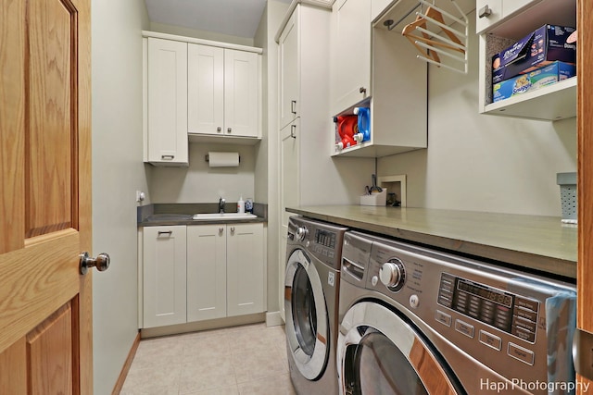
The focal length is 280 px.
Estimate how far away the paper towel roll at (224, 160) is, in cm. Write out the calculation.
Endpoints: (206, 159), (239, 159)
Physical size: about 33.0 cm
Size in pixels = 239 - 206 = 33 px
Depth = focal length * physical size / size in pixels = 280 * 33.0 / 33 = 280.0 cm
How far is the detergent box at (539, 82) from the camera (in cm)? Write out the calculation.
Endpoints: (492, 93), (575, 65)
Physical size: about 25.8 cm
Size in pixels = sqrt((575 - 492)^2 + (93 - 65)^2) = 88 px
Depth = focal length * physical size / size in pixels = 280 * 25.8 / 88 = 82.1 cm
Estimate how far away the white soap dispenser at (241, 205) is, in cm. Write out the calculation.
Endpoints: (241, 195), (240, 213)
Physical size: about 18.2 cm
Size in pixels = sqrt((241 - 240)^2 + (213 - 195)^2) = 18 px
Depth = focal length * physical size / size in pixels = 280 * 18.2 / 18 = 283.1 cm
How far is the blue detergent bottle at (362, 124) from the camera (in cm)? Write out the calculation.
Endpoints: (361, 107), (362, 142)
Physical size: about 21.2 cm
Size in pixels = sqrt((362 - 361)^2 + (142 - 107)^2) = 35 px
Depth = focal length * physical size / size in pixels = 280 * 21.2 / 35 = 169.6 cm
